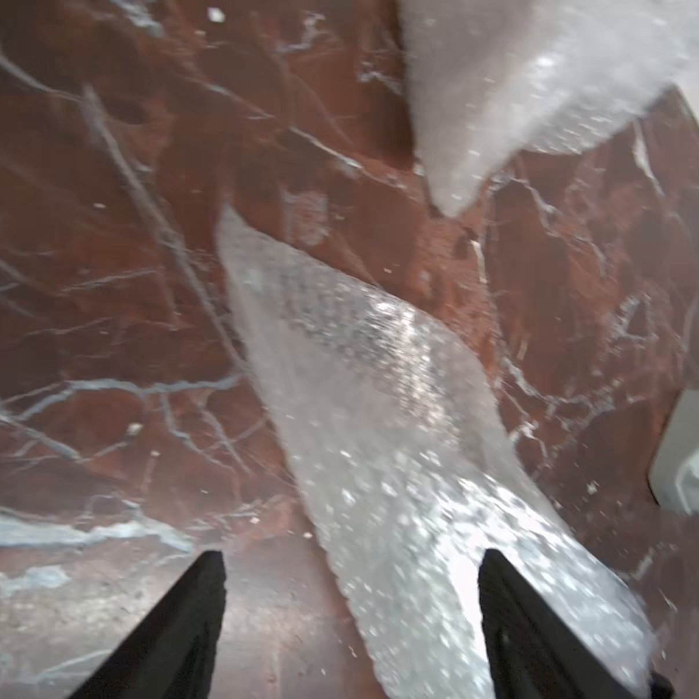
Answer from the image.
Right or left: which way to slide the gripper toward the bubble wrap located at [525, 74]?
right
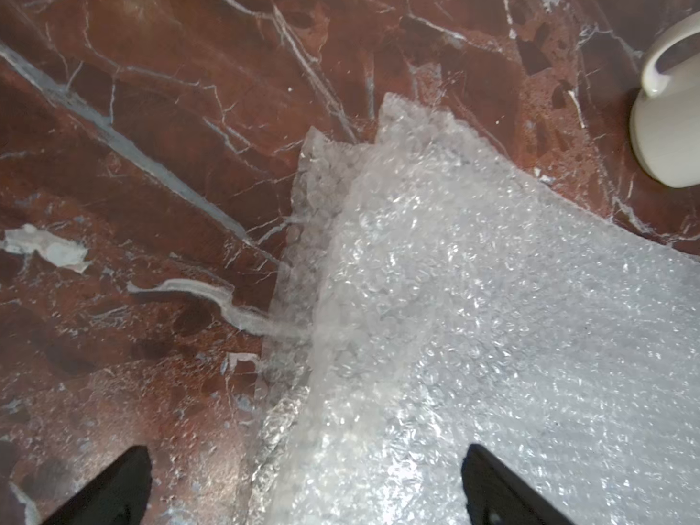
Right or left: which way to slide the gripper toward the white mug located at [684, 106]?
right
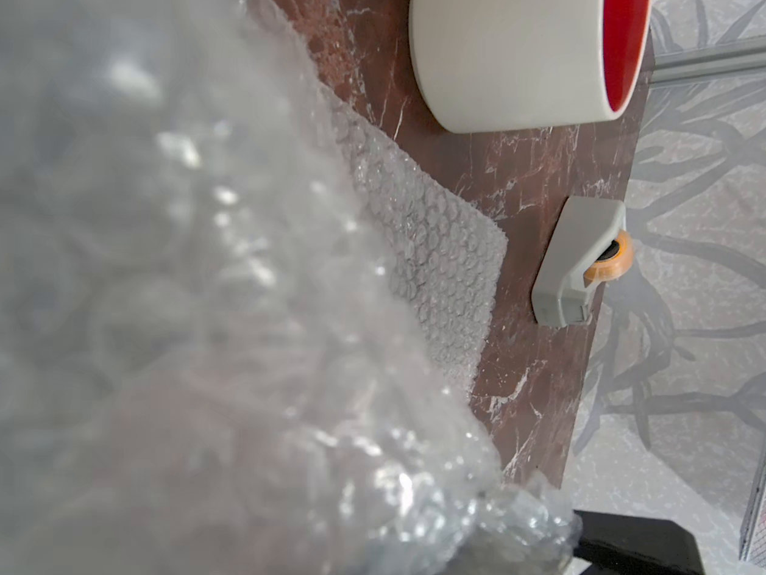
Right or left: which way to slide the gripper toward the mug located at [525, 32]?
right
